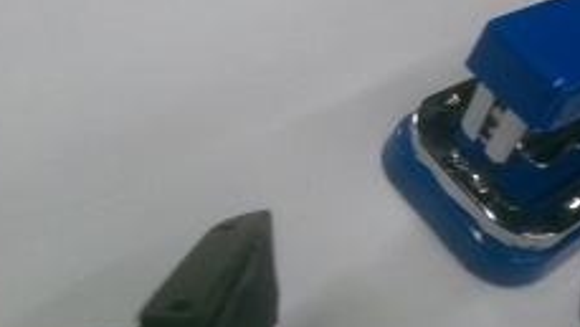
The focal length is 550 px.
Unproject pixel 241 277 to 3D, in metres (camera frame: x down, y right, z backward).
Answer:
(0.016, -0.007, -0.079)

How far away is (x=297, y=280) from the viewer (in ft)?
0.436

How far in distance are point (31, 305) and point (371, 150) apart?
93 millimetres

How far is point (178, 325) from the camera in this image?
0.066 meters

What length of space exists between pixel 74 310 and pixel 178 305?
66 mm

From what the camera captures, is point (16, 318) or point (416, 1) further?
point (416, 1)

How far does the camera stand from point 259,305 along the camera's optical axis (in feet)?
0.278

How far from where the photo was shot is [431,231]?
5.65 inches

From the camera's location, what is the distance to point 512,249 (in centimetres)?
13.0

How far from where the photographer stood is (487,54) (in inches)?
4.51

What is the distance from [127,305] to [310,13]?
0.385ft

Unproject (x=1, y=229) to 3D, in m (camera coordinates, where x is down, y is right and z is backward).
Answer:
(0.016, -0.066, -0.138)

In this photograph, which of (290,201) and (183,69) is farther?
(183,69)

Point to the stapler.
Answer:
(568, 128)

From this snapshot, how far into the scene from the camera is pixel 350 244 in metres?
0.140

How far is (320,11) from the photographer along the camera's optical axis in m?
0.199

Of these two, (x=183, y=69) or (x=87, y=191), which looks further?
(x=183, y=69)
